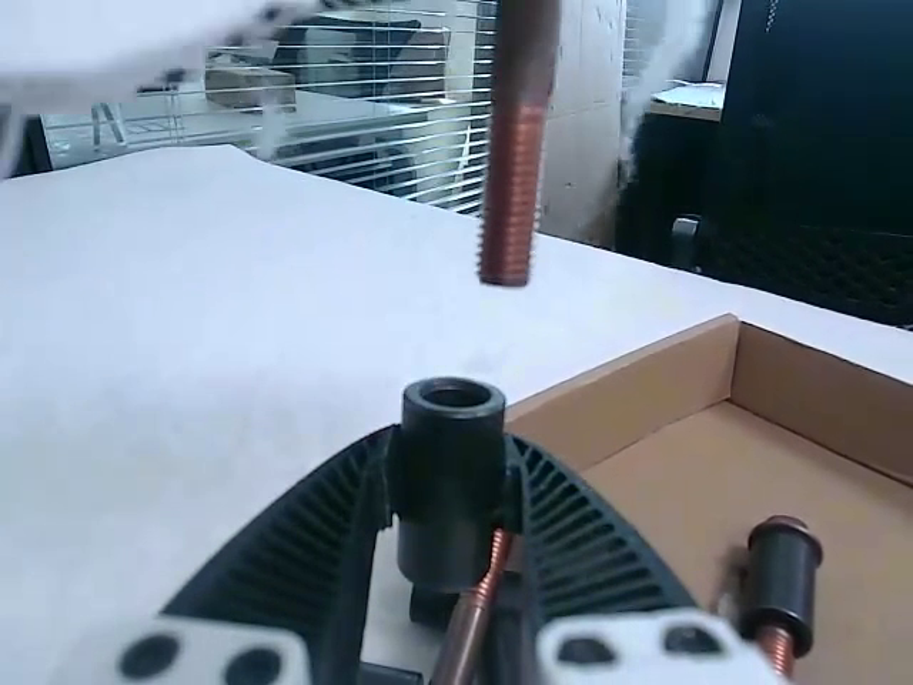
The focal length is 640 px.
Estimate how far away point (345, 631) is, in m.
0.086
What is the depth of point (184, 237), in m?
0.445
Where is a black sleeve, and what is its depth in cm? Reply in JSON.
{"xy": [451, 415], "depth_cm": 11.8}
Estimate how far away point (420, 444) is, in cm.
12.1
